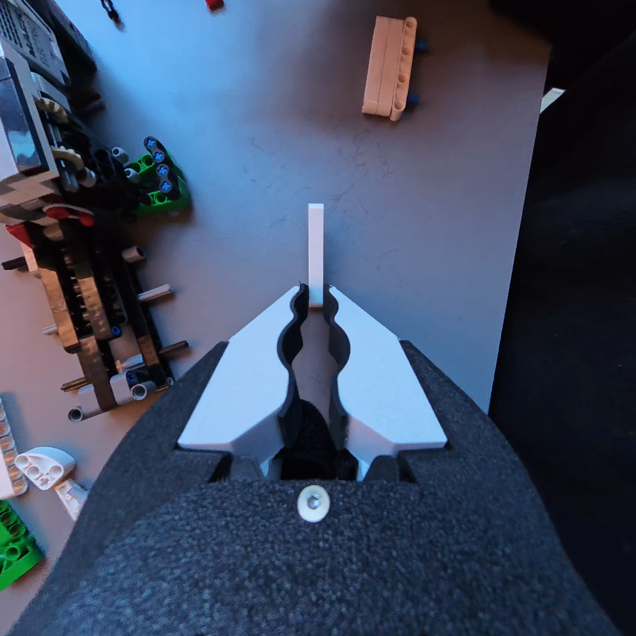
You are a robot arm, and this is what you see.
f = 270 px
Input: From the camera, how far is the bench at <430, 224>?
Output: Looks like 15.8 cm.
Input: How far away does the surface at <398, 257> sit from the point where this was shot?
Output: Its depth is about 15.7 cm.
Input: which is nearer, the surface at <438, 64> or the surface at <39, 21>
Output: The surface at <39, 21>, I think.
